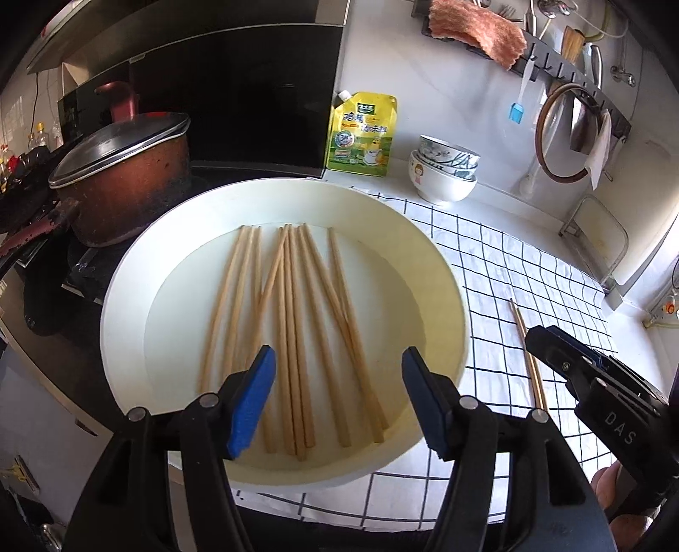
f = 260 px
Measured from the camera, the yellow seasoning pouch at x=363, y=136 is 45 centimetres away.
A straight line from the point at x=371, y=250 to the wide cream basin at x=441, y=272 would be 10 centimetres long.
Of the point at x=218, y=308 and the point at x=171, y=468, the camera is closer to the point at x=171, y=468.
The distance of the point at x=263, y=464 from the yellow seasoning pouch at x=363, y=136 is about 52 centimetres.
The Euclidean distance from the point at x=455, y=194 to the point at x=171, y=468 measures 53 centimetres.
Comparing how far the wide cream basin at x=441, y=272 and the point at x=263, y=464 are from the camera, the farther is the wide cream basin at x=441, y=272.
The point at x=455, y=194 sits 41 centimetres from the camera.
